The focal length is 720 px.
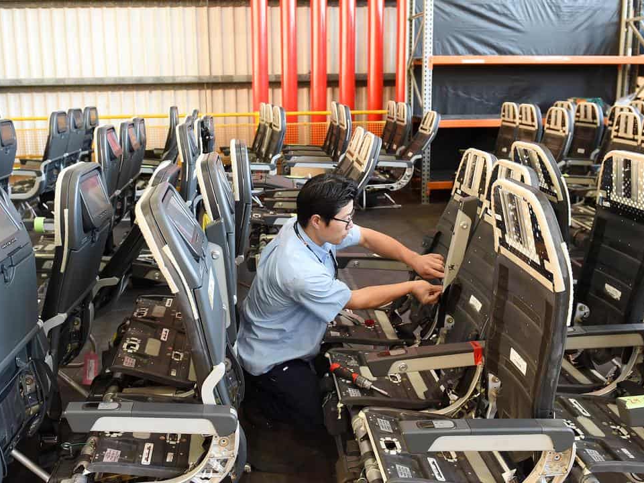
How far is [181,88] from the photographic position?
10.6 metres

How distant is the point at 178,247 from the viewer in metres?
1.71

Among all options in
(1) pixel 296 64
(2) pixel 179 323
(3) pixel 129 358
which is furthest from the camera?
(1) pixel 296 64

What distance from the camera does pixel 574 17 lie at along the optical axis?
910cm

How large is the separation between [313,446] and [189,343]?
1140mm

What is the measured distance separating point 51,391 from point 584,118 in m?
6.49

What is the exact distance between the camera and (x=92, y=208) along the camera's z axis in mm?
2546

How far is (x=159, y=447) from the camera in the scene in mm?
2049

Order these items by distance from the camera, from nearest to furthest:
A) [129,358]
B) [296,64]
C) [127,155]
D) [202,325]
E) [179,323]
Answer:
[202,325] < [129,358] < [179,323] < [127,155] < [296,64]

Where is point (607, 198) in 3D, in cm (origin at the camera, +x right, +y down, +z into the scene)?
(111, -17, 281)

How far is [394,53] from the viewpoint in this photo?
1052 centimetres

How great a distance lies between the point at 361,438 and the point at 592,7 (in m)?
8.50

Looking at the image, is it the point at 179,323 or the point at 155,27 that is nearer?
the point at 179,323

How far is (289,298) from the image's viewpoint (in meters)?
2.61

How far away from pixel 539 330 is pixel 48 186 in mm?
5599

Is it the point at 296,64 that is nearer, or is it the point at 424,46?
the point at 424,46

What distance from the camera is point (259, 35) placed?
9.53 metres

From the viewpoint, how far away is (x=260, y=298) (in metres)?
2.68

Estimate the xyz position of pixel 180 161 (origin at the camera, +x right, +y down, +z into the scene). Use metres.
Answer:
(-0.90, -0.51, 4.63)

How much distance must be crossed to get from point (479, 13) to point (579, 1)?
143cm

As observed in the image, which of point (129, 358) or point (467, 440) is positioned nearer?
point (467, 440)

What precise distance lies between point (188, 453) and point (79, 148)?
6233mm

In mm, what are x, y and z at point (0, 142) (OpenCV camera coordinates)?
(-2429, -747, 5478)
